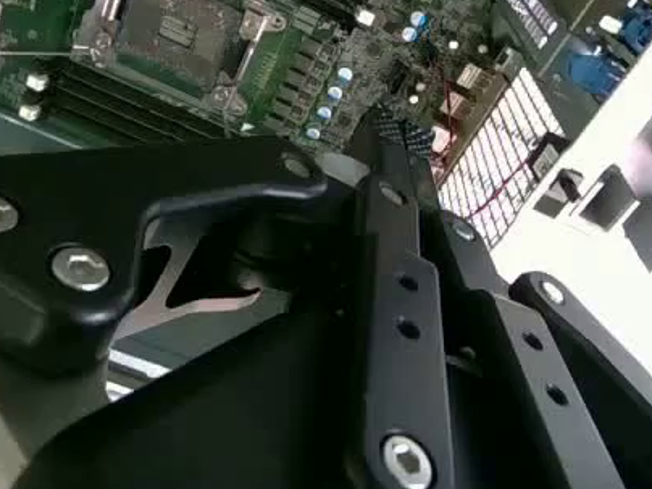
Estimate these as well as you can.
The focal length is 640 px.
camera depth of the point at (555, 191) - 218mm
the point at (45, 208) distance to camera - 79mm
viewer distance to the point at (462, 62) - 338mm
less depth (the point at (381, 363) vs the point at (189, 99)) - the point at (381, 363)
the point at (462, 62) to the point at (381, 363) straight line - 294mm
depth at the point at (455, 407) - 86mm
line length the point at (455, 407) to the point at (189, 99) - 311mm
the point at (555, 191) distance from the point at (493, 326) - 138mm
